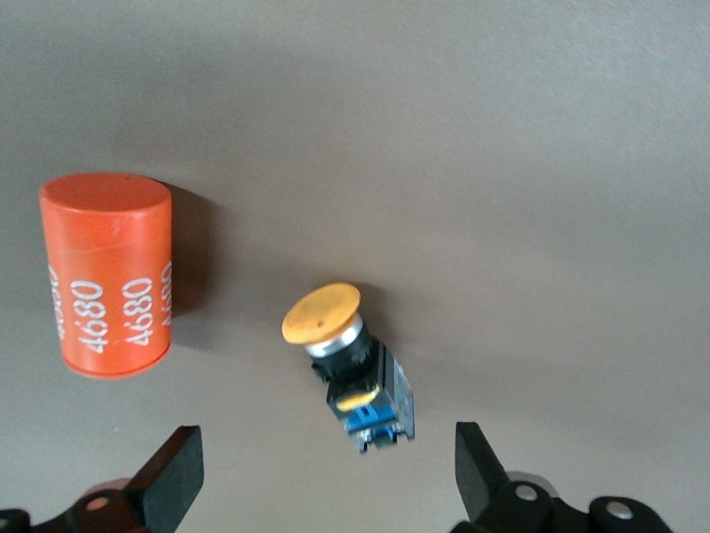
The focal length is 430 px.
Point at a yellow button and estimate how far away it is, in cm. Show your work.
Location: (324, 313)
Edges: (288, 341), (355, 288)
Span in the image = √((355 - 288)² + (341 - 288)²) = 85 px
True span ≈ 3.8 cm
Distance from the camera = focal length · true span / span in the image = 430 · 3.8 / 85 = 19.2 cm
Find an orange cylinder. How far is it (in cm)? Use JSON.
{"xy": [107, 221], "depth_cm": 15.9}
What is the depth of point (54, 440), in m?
0.27
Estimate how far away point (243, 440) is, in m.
0.26
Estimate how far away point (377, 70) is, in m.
0.16
